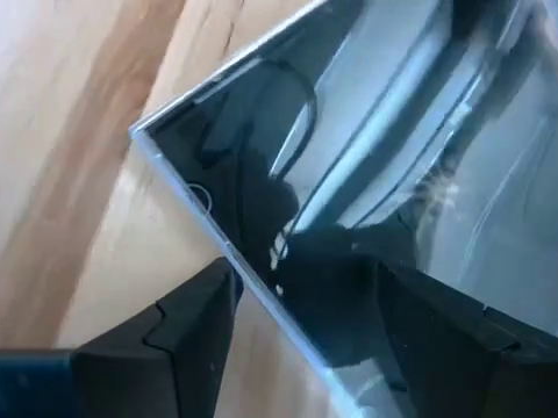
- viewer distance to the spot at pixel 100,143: 4.0 in
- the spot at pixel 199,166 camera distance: 4.3 in
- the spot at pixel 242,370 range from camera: 4.1 in
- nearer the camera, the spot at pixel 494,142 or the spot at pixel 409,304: The spot at pixel 409,304
